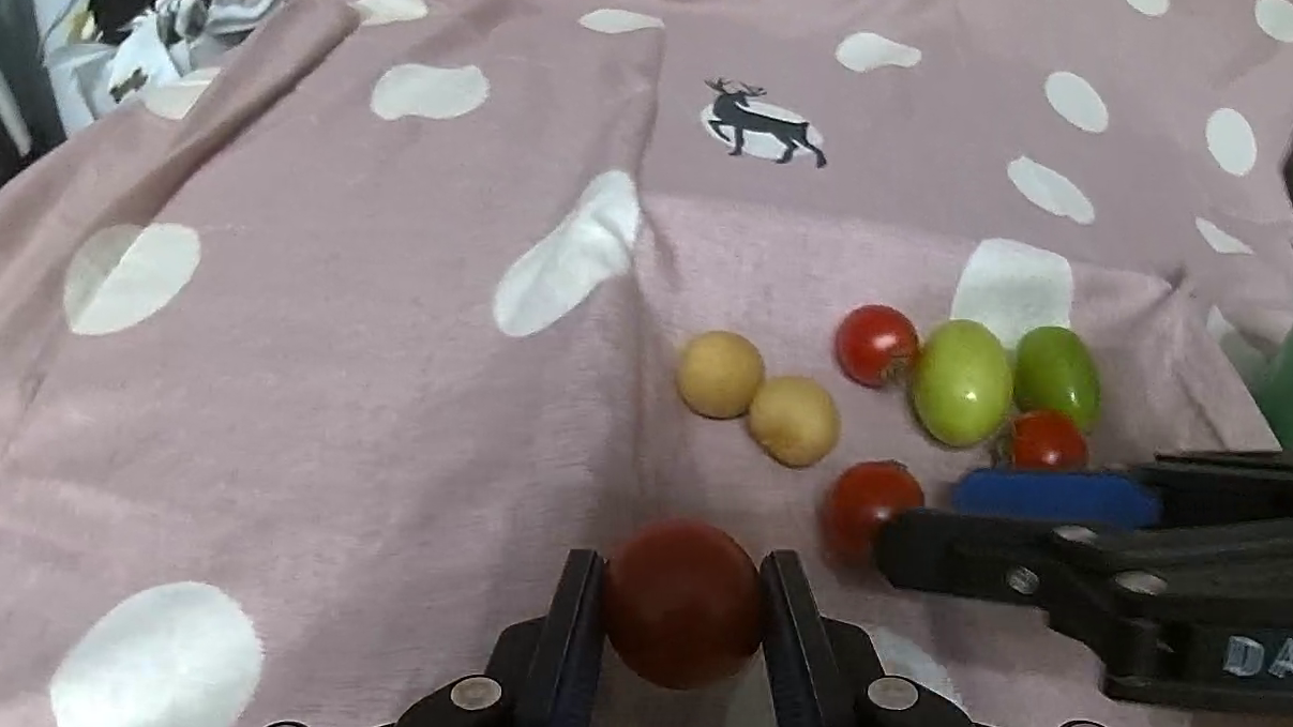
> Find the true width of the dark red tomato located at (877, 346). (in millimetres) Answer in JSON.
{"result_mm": 29}
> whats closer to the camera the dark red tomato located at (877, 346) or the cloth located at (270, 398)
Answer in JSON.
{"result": "cloth"}
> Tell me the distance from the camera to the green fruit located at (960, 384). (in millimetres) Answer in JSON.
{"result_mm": 198}
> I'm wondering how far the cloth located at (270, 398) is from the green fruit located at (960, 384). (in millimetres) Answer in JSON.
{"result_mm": 220}
